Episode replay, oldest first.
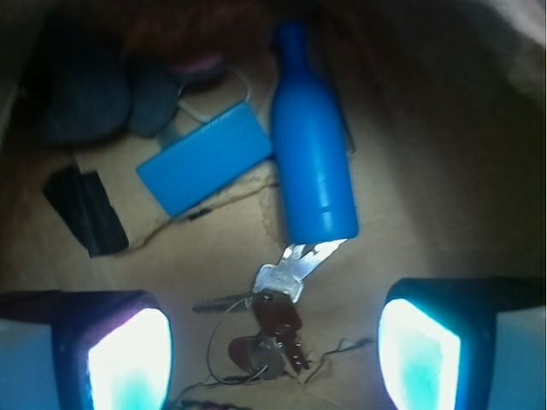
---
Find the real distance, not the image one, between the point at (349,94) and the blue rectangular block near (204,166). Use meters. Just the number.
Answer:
0.085
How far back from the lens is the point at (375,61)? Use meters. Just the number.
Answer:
0.137
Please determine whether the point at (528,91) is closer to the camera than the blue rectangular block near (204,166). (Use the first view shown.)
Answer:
yes
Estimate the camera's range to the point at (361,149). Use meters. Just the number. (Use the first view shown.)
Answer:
0.149
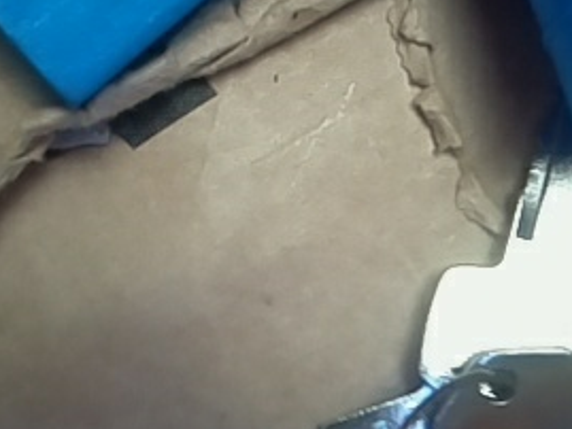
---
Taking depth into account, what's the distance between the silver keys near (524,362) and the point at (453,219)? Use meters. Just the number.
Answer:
0.022
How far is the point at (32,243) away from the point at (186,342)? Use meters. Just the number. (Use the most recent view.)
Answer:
0.025
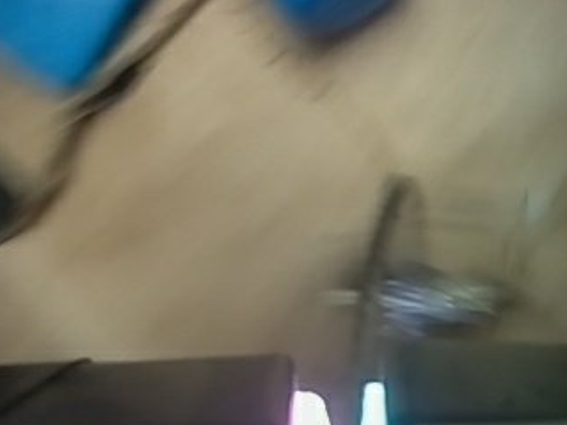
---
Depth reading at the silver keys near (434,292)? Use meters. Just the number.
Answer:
0.153
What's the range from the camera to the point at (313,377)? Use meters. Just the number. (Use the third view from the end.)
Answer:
0.155
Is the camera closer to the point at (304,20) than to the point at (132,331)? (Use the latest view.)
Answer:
yes
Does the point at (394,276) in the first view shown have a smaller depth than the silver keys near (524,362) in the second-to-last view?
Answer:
no
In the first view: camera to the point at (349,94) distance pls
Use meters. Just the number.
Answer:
0.147
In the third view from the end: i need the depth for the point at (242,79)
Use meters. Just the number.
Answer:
0.149
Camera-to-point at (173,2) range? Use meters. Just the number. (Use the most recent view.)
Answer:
0.150
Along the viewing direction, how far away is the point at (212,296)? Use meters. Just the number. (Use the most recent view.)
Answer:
0.165
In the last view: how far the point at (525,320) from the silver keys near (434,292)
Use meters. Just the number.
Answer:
0.025
